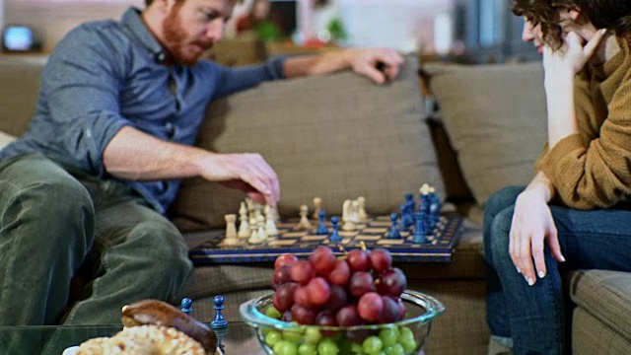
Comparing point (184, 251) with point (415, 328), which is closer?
point (415, 328)

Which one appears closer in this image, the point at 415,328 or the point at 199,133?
the point at 415,328

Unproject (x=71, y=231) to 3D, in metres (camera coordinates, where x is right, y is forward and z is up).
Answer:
(-0.50, 1.75, -0.11)

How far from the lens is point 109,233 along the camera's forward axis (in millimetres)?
1916

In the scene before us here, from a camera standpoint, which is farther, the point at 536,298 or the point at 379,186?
the point at 379,186

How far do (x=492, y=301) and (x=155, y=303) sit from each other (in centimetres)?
106

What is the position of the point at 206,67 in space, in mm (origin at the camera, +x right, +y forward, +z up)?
(-324, 2557, 327)

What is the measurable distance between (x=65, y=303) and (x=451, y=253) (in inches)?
33.2

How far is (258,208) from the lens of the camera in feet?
7.43

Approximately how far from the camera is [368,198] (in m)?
2.45

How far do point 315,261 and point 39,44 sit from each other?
7.78 meters

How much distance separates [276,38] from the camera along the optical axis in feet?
23.9

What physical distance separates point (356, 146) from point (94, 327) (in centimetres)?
132

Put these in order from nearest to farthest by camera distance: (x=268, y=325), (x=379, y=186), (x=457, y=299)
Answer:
(x=268, y=325), (x=457, y=299), (x=379, y=186)

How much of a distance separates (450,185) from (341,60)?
20.3 inches

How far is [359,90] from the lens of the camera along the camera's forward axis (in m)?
2.58

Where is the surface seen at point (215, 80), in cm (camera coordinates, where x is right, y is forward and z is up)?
(-30, 258, 29)

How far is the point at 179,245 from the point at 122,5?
22.8ft

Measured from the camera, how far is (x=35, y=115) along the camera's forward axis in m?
2.39

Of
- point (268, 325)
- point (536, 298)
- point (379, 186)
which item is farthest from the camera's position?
point (379, 186)

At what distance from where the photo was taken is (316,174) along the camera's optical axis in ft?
8.09

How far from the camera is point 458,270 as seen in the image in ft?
6.78

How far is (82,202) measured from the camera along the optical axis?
5.85 feet
